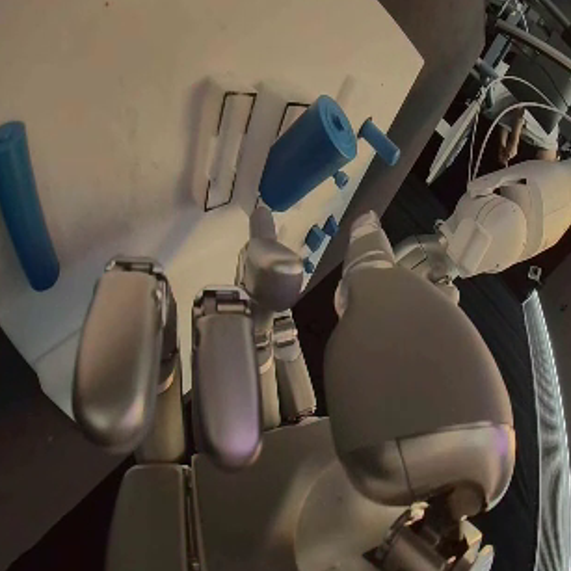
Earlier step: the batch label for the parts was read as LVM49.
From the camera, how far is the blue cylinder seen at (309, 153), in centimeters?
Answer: 11.3
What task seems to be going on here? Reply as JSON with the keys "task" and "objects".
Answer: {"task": "handling blue parts on a pale work surface with a robotic hand", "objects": ["thick blue cylinder", "small blue pieces", "long blue rod-like piece"]}
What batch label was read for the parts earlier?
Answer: LVM49
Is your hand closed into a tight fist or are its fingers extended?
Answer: Your fingers are extended rather than closed into a tight fist.
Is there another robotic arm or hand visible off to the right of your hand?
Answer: Yes, there is.
